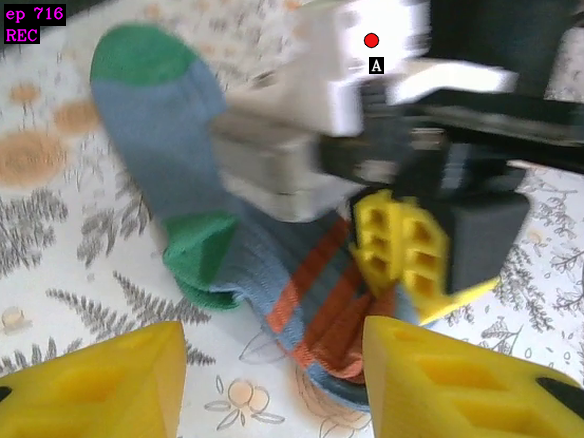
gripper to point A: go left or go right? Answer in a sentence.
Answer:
For point A, it's right.
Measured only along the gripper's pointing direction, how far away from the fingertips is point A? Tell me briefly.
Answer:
Close to 0.02 m.
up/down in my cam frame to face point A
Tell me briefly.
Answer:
Needs to go up.
